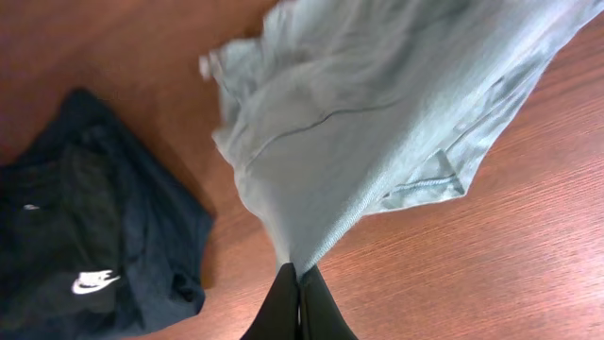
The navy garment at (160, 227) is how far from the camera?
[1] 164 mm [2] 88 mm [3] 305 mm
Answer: [3] 305 mm
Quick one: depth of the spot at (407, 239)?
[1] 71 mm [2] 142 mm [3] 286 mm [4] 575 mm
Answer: [3] 286 mm
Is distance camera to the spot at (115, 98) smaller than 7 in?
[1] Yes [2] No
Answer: [2] No
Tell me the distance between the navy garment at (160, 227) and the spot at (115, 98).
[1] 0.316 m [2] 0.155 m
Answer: [2] 0.155 m
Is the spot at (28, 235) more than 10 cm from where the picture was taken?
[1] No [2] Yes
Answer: [2] Yes
